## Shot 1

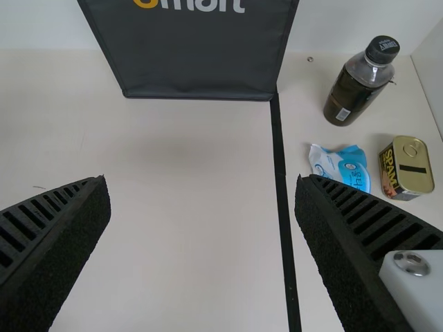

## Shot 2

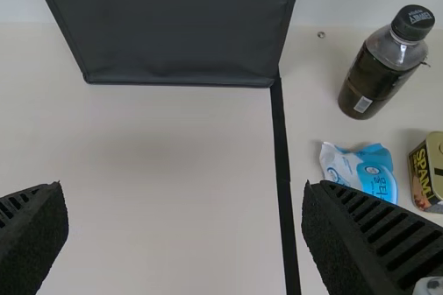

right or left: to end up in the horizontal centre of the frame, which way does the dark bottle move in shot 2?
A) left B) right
A
